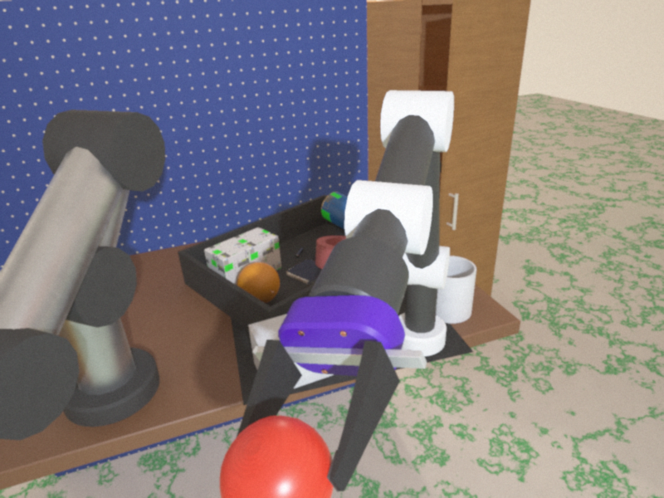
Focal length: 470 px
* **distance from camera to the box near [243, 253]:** 92.6cm.
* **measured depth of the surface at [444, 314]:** 81.8cm.
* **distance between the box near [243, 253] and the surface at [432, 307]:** 39.1cm.
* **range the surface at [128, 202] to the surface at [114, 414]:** 64.5cm.
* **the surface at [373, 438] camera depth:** 150.5cm.
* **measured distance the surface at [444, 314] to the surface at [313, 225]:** 46.3cm.
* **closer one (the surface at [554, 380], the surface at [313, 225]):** The surface at [313, 225].
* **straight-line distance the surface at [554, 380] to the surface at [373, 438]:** 69.8cm.
